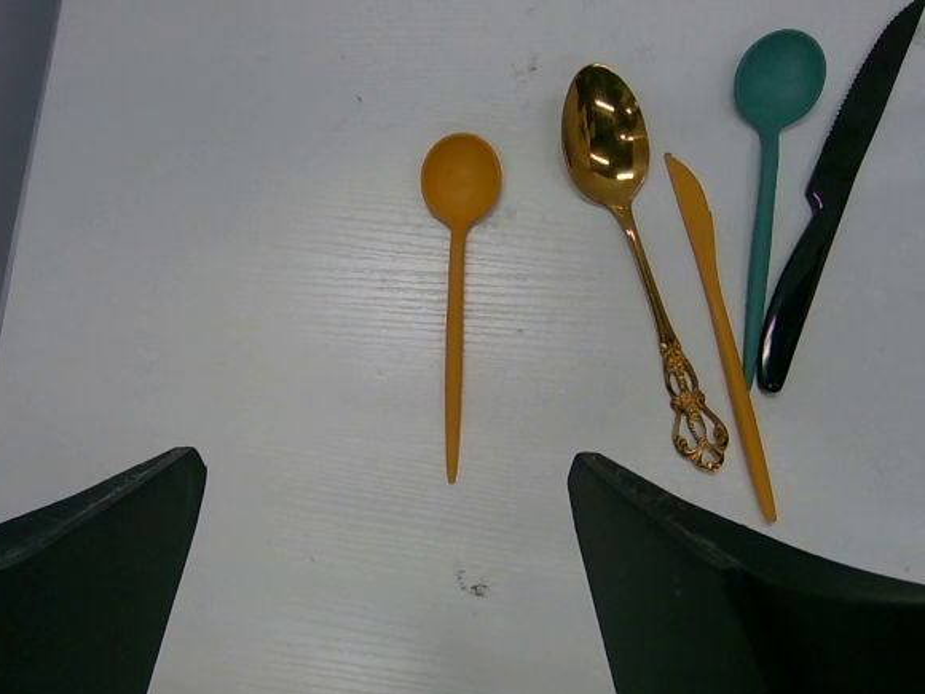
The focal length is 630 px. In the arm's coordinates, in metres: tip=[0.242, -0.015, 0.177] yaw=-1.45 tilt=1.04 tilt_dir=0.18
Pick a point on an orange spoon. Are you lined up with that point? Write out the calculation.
Orange spoon: pixel (456, 287)
Going straight down, the gripper lands at: (432, 478)
Error right in the picture ≈ 0.013 m
Error up in the picture ≈ 0.097 m
Picture right, in the arm's axes = (cos(yaw), sin(yaw)) = (cos(-1.45), sin(-1.45)) = (0.121, -0.993)
Picture up, in the arm's axes = (-sin(yaw), cos(yaw)) = (0.993, 0.121)
Move = error right × picture right + error up × picture up = 0.013 × (0.121, -0.993) + 0.097 × (0.993, 0.121) = (0.098, -0.001) m
Target = tip + move = (0.242, -0.015) + (0.098, -0.001) = (0.340, -0.016) m
Length of the move = √(0.098² + (-0.001)²) = 0.098 m
Lined up (within 0.02 m)? 0.098 ≥ 0.02, so no
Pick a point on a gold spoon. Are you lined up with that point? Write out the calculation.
Gold spoon: pixel (622, 208)
Going straight down, the gripper lands at: (432, 478)
Error right in the picture ≈ 0.097 m
Error up in the picture ≈ 0.134 m
Picture right, in the arm's axes = (cos(yaw), sin(yaw)) = (cos(-1.45), sin(-1.45)) = (0.121, -0.993)
Picture up, in the arm's axes = (-sin(yaw), cos(yaw)) = (0.993, 0.121)
Move = error right × picture right + error up × picture up = 0.097 × (0.121, -0.993) + 0.134 × (0.993, 0.121) = (0.145, -0.080) m
Target = tip + move = (0.242, -0.015) + (0.145, -0.080) = (0.387, -0.095) m
Length of the move = √(0.145² + (-0.080)²) = 0.166 m
Lined up (within 0.02 m)? 0.166 ≥ 0.02, so no
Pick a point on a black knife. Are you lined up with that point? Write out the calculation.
Black knife: pixel (831, 208)
Going straight down, the gripper lands at: (432, 478)
Error right in the picture ≈ 0.196 m
Error up in the picture ≈ 0.129 m
Picture right, in the arm's axes = (cos(yaw), sin(yaw)) = (cos(-1.45), sin(-1.45)) = (0.121, -0.993)
Picture up, in the arm's axes = (-sin(yaw), cos(yaw)) = (0.993, 0.121)
Move = error right × picture right + error up × picture up = 0.196 × (0.121, -0.993) + 0.129 × (0.993, 0.121) = (0.152, -0.179) m
Target = tip + move = (0.242, -0.015) + (0.152, -0.179) = (0.394, -0.194) m
Length of the move = √(0.152² + (-0.179)²) = 0.235 m
Lined up (within 0.02 m)? 0.235 ≥ 0.02, so no
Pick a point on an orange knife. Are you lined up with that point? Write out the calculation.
Orange knife: pixel (718, 335)
Going straight down, the gripper lands at: (432, 478)
Error right in the picture ≈ 0.140 m
Error up in the picture ≈ 0.069 m
Picture right, in the arm's axes = (cos(yaw), sin(yaw)) = (cos(-1.45), sin(-1.45)) = (0.121, -0.993)
Picture up, in the arm's axes = (-sin(yaw), cos(yaw)) = (0.993, 0.121)
Move = error right × picture right + error up × picture up = 0.140 × (0.121, -0.993) + 0.069 × (0.993, 0.121) = (0.085, -0.131) m
Target = tip + move = (0.242, -0.015) + (0.085, -0.131) = (0.327, -0.146) m
Length of the move = √(0.085² + (-0.131)²) = 0.156 m
Lined up (within 0.02 m)? 0.156 ≥ 0.02, so no
